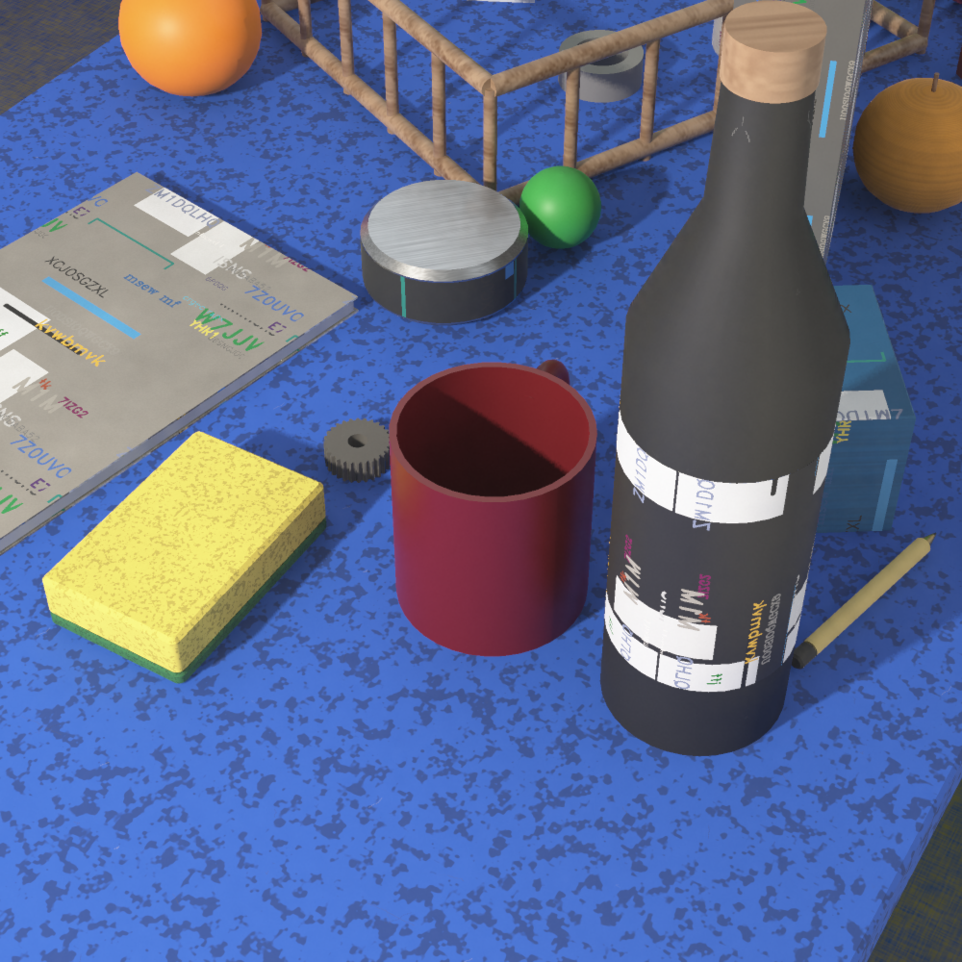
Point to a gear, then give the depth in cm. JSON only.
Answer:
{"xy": [357, 450], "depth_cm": 82.6}

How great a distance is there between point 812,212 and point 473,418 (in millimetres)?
180

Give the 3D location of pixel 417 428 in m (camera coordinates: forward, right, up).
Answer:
(0.751, -0.026, 0.022)

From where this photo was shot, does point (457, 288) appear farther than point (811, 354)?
Yes

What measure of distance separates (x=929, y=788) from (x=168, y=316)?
432 millimetres

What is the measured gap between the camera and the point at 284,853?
683 mm

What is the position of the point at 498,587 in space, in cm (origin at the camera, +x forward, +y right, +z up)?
(72.4, 0.7, -4.2)

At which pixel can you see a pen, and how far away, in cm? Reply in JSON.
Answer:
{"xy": [861, 601], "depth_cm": 76.6}

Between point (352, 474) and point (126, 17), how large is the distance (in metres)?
0.355

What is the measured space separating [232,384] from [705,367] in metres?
0.341

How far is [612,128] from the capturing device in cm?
103.9

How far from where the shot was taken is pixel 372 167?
1010mm

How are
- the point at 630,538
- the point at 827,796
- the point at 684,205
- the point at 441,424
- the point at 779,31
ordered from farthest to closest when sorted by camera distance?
the point at 684,205 → the point at 441,424 → the point at 827,796 → the point at 630,538 → the point at 779,31

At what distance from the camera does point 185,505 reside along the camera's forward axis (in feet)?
2.555

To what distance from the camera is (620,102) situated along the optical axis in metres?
1.059

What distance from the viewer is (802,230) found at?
0.575 m

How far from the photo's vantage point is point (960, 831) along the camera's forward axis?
1.670 m

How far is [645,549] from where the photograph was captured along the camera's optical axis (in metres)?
0.652
